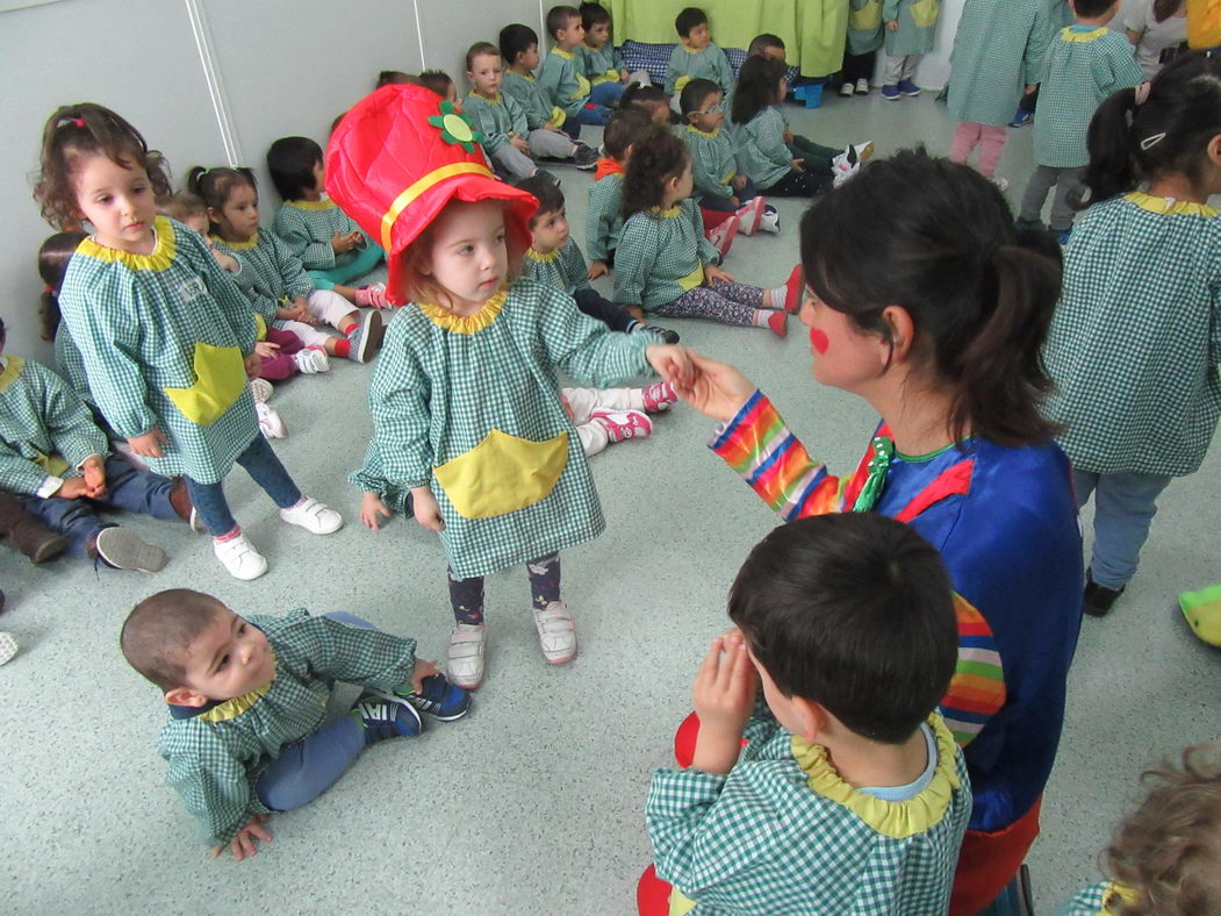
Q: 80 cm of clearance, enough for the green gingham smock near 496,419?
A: yes
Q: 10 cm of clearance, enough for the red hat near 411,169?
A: no
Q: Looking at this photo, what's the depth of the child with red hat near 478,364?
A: approximately 179.9 cm
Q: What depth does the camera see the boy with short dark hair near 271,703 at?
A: approximately 181.7 cm
